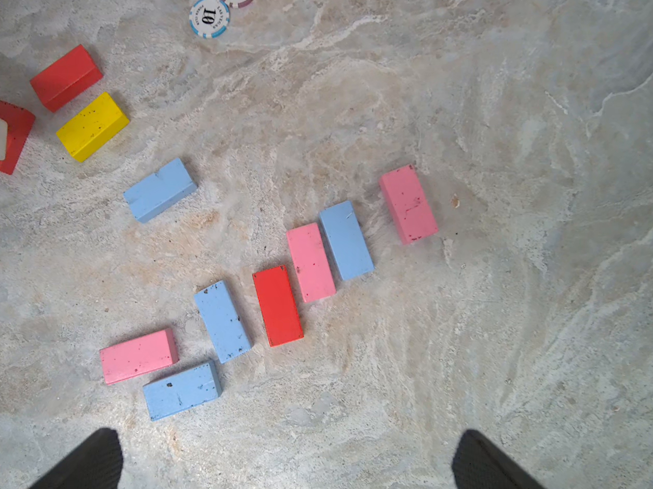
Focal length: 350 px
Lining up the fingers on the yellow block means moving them 182 millimeters left and 33 millimeters up.
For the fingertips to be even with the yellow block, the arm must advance 275 millimeters.
